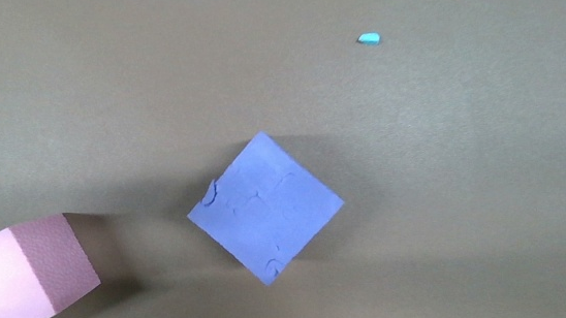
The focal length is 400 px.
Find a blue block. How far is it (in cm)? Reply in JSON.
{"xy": [266, 207], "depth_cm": 21.4}
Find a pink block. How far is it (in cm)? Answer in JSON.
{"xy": [27, 272], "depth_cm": 23.5}
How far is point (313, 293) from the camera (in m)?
0.274
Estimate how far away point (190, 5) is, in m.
0.267
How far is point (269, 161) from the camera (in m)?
0.211
